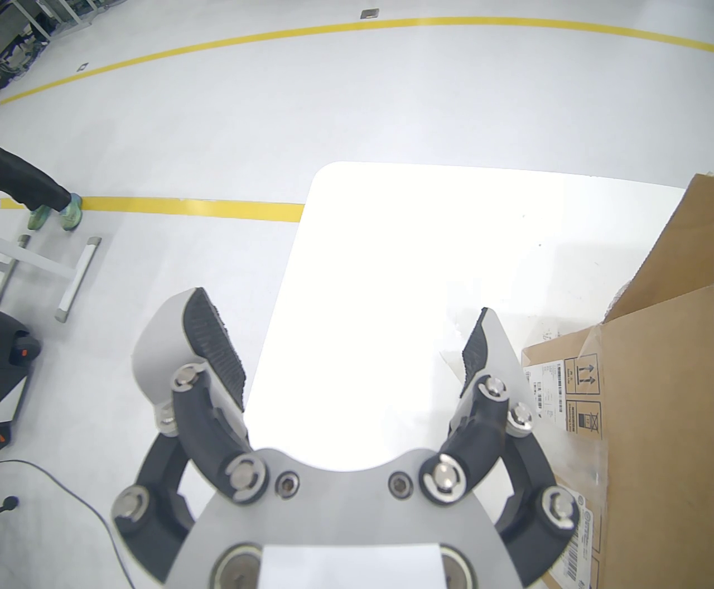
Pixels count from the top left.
(1) Would the point at 515,277 be farther from the viewpoint than the point at 128,394?
Solution: No.
(2) distance the point at 254,285 and the point at 385,151
Answer in mm.
Solution: 885
(3) Tell me the distance between the camera and the point at 254,285. Answer in mm.
Solution: 1153
(4) How far off is the point at 385,151 from whoever took this picture? Answer in mm.
Solution: 1271
(5) Let me know the depth of the point at 122,442. Answer in mm.
Solution: 1029
(6) the depth at the point at 59,370? Answer in mm.
Solution: 1178
